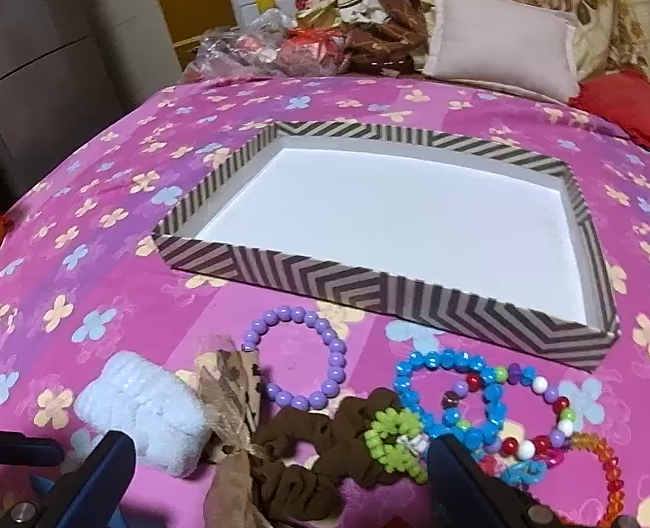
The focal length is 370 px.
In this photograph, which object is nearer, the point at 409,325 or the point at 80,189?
the point at 409,325

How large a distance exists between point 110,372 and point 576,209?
1.221ft

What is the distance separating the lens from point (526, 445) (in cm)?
14.0

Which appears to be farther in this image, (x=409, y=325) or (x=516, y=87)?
(x=516, y=87)

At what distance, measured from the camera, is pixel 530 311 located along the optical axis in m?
0.168

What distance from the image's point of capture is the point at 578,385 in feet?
0.560

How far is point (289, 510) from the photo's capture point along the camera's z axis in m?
0.120

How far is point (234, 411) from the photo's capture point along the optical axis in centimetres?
15.2

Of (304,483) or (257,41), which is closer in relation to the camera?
(304,483)

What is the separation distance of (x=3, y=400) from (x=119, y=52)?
181.7 centimetres

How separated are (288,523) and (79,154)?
0.801 m

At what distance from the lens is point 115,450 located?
3.21 inches

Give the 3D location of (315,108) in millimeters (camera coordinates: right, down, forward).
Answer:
(-8, -259, 561)

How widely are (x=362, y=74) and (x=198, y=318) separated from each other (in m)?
0.879

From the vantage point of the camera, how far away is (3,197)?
3.092 feet

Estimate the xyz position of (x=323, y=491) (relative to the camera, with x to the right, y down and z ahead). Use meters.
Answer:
(0.002, 0.093, 0.128)

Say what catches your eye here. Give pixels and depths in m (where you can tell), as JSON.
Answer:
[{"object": "blue bead bracelet", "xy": [436, 357]}, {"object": "brown scrunchie", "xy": [306, 488], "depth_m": 0.126}, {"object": "tan ribbon bow", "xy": [241, 479], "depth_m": 0.122}, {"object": "purple bead bracelet", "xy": [337, 354]}, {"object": "empty striped box", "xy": [412, 295], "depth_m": 0.199}]

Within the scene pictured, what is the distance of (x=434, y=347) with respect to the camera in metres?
0.204
